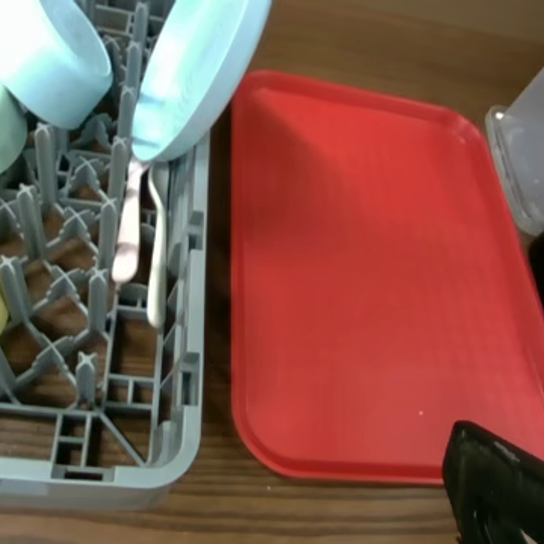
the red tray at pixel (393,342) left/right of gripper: Right
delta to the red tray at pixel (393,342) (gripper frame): Right: 15.6 cm, then down: 16.4 cm, then forward: 27.9 cm
